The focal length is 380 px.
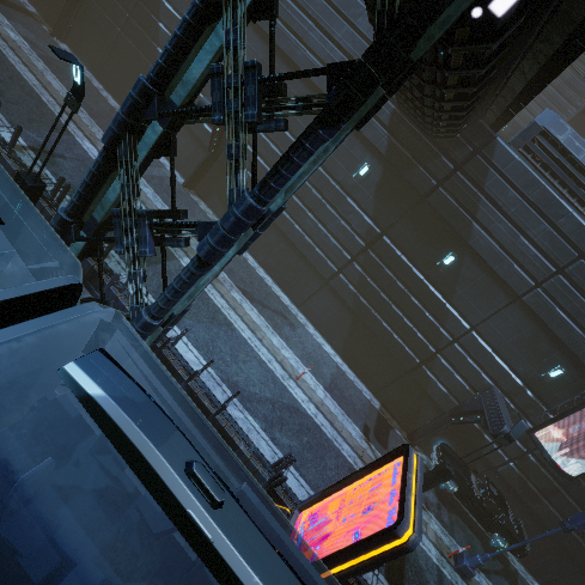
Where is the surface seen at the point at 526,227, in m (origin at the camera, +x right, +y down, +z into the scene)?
(9.71, -2.72, 16.49)

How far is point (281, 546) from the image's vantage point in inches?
198

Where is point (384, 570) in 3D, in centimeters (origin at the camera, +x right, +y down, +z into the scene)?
(290, 886, 1277)

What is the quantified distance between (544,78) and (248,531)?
37.0ft

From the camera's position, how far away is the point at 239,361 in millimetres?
14227

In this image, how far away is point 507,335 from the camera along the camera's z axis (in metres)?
17.9

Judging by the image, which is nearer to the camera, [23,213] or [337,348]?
[23,213]

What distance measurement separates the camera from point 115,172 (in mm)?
6884

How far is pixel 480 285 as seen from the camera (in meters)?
17.8

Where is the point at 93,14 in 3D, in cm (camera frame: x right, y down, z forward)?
(-1128, -1573, 2052)

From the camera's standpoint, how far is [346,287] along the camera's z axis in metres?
19.5

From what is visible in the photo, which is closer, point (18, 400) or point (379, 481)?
point (18, 400)

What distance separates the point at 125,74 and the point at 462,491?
2738 centimetres

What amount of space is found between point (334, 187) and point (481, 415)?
40.0ft

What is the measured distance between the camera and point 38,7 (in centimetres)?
2189

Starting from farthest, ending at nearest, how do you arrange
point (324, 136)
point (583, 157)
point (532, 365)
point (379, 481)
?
point (532, 365), point (583, 157), point (379, 481), point (324, 136)

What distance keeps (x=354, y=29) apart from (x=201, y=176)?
1008 centimetres

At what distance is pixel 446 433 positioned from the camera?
19842mm

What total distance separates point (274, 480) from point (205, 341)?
523 centimetres

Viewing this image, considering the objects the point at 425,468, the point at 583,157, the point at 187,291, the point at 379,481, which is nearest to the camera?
the point at 187,291

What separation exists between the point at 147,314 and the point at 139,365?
14.9 ft

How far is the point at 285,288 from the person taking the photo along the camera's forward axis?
20.9 m
